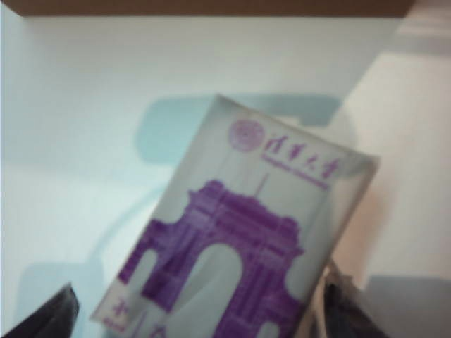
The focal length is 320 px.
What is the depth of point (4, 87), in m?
0.15
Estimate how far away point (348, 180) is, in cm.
8.7
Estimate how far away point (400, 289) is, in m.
0.11
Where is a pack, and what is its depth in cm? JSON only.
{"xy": [243, 246], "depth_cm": 8.6}
